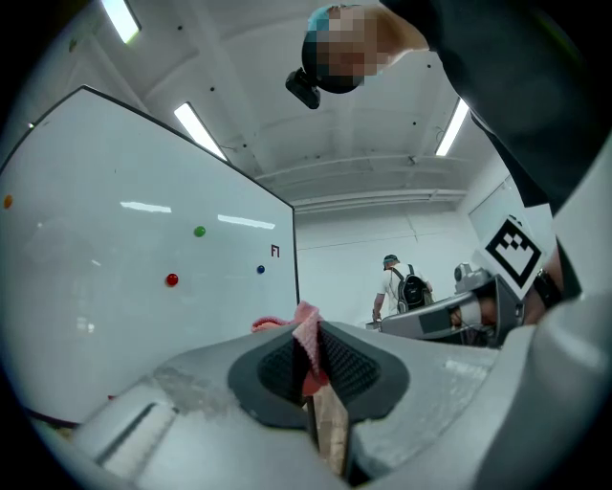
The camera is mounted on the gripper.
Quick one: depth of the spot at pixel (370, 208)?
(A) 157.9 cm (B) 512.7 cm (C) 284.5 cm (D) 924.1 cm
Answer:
(C) 284.5 cm
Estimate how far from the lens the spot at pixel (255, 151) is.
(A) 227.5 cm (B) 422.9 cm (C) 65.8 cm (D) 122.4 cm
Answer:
(A) 227.5 cm
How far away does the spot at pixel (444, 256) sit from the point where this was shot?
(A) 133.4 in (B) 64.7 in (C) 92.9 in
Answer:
(C) 92.9 in
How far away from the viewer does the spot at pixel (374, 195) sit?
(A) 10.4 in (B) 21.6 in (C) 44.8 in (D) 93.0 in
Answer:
(D) 93.0 in
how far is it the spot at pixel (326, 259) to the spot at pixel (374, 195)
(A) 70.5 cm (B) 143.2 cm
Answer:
(B) 143.2 cm
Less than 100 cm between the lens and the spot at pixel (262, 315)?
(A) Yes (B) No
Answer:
(A) Yes
